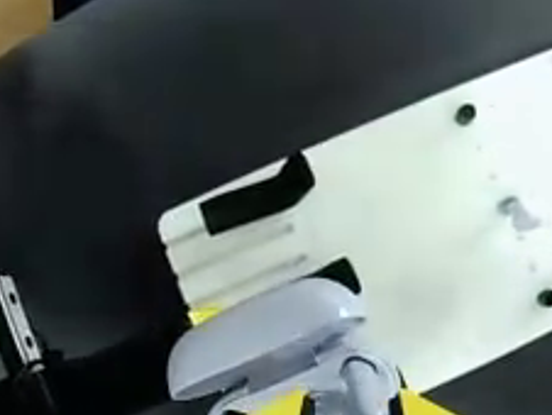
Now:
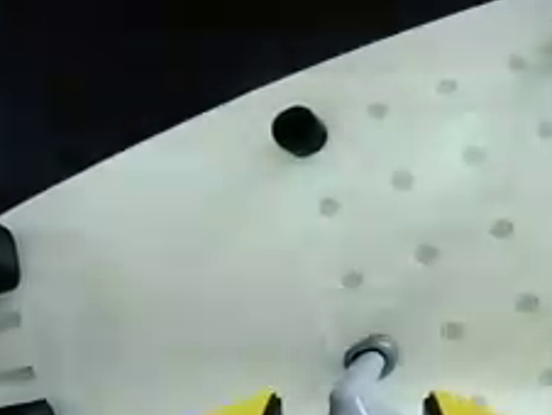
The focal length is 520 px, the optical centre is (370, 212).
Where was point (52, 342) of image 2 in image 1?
[321, 237]
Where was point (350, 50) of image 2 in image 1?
[472, 79]
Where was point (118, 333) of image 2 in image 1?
[372, 221]
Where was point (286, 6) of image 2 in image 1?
[436, 56]
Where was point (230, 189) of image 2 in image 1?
[430, 143]
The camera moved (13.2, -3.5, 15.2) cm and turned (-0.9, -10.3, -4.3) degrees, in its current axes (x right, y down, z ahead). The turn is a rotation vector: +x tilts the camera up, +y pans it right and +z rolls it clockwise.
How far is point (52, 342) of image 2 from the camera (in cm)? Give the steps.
Match in image 1: (321, 237)
Lens distortion: too large to triangulate
Depth by eye ≈ 14.7 cm
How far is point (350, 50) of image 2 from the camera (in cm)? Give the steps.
Match in image 1: (472, 79)
Lens distortion: too large to triangulate
Depth by eye ≈ 14.5 cm
